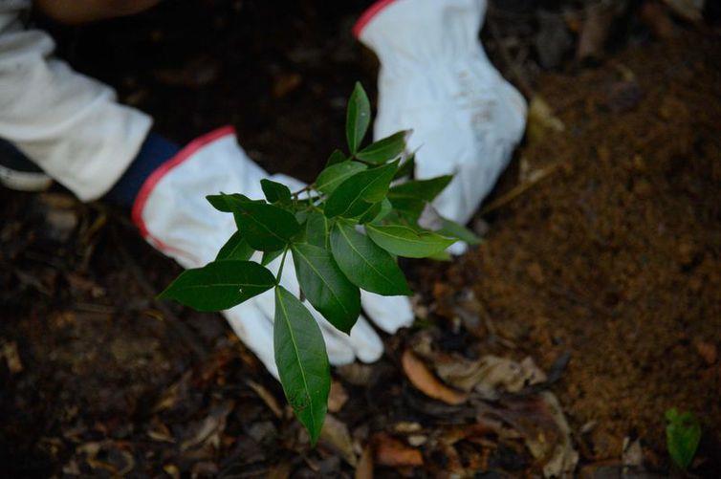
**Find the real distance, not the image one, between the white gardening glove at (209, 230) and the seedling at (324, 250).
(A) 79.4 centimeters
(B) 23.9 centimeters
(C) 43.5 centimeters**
B

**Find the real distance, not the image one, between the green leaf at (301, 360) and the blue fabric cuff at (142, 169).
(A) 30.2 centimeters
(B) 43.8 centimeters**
A

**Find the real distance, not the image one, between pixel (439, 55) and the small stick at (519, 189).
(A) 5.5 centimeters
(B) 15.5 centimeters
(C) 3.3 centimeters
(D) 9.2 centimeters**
B

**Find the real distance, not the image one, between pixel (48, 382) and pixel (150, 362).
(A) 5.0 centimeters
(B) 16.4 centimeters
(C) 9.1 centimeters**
C

